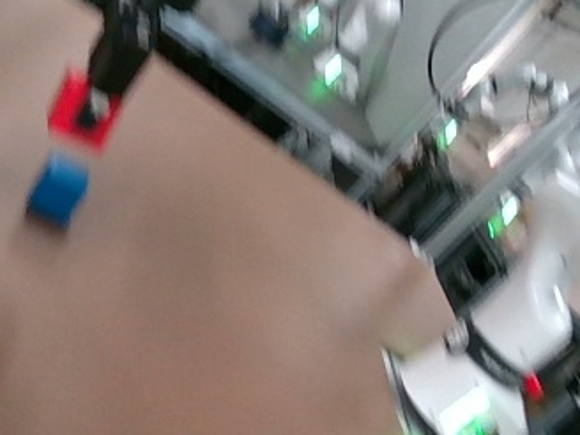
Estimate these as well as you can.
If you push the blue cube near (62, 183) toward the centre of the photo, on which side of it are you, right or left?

left

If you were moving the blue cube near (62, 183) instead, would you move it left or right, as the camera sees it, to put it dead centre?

right

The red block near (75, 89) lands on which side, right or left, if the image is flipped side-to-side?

right

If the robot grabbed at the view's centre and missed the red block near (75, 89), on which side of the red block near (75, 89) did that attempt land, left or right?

right

